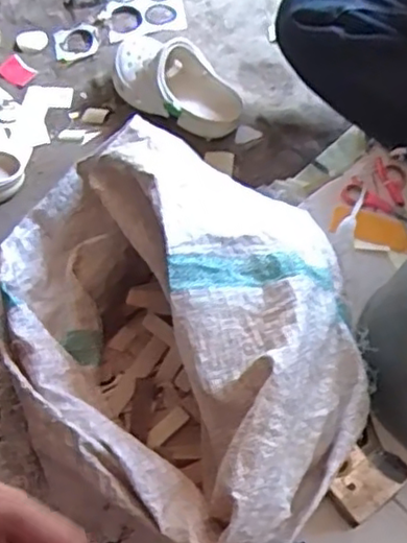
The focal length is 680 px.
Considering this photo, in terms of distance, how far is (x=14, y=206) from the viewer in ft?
3.28

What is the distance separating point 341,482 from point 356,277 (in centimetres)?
24.9

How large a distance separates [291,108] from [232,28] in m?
0.20

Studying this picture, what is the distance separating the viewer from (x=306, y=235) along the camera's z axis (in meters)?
0.69

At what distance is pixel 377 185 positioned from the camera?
88.3cm

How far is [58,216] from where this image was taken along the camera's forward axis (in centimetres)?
79.1

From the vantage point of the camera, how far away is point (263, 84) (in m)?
1.10

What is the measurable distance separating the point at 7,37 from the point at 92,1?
157mm

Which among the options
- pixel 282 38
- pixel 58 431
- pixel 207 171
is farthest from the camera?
pixel 282 38

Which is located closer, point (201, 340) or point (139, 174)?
point (201, 340)

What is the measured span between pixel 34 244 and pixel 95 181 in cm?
13.3

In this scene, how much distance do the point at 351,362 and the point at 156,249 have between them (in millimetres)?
219

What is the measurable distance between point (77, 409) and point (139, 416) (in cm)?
11.2

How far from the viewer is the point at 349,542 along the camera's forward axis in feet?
2.15

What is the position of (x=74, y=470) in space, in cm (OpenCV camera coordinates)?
(-11.0, 17.1, 57.5)

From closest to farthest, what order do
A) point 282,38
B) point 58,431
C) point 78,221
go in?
point 58,431 < point 78,221 < point 282,38

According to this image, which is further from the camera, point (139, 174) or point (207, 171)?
point (207, 171)

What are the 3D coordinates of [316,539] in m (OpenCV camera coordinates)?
(0.107, 0.253, 0.651)

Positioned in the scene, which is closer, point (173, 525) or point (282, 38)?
point (173, 525)

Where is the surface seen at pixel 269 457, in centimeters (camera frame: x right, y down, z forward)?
(4.9, 14.0, 51.4)

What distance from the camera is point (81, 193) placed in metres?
0.80

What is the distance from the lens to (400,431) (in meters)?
0.71

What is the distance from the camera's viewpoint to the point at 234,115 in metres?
1.02
